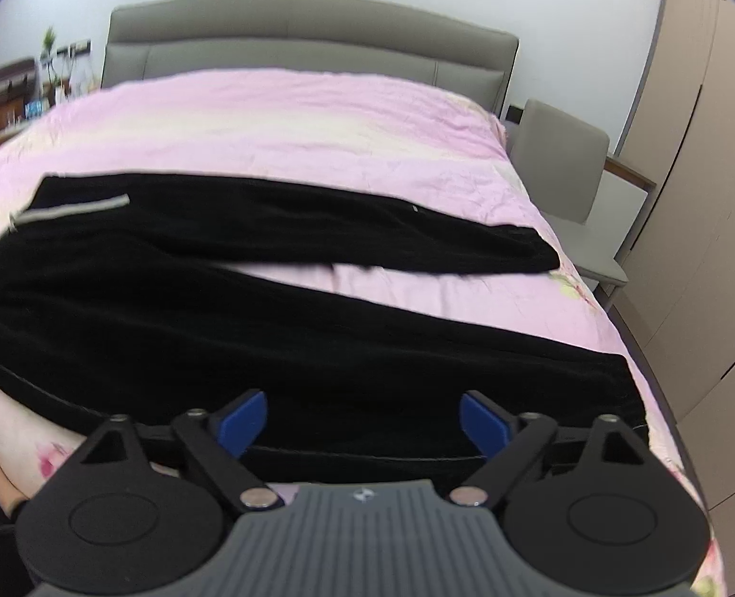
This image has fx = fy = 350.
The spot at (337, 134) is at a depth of 82.5 cm.
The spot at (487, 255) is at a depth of 52.8 cm.
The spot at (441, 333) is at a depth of 39.3 cm.
